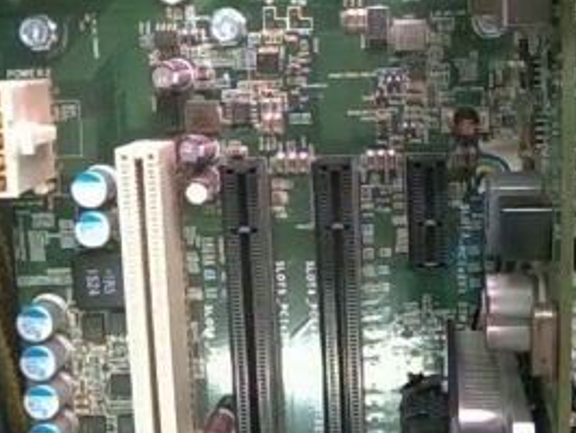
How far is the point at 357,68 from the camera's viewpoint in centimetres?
19.1

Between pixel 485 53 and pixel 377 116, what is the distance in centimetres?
2.8

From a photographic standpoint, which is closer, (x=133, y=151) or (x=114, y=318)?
(x=133, y=151)

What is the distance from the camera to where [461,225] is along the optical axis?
19.4 centimetres

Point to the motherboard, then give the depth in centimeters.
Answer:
(296, 55), 19.2 centimeters

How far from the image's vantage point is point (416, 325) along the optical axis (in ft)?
0.66

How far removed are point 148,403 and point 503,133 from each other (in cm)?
9.8

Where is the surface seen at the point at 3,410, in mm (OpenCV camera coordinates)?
(-64, 44, 216)

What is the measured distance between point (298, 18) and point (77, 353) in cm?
9.2

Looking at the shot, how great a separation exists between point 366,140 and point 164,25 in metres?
0.05

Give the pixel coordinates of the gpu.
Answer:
(564,183)

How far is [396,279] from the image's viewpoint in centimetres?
19.9

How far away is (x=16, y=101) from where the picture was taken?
18.4 centimetres

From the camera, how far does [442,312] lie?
199mm

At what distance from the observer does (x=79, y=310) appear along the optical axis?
0.21 meters

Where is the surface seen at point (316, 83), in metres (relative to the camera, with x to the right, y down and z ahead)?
(0.006, -0.030, 0.193)

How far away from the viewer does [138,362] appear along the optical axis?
7.78 inches
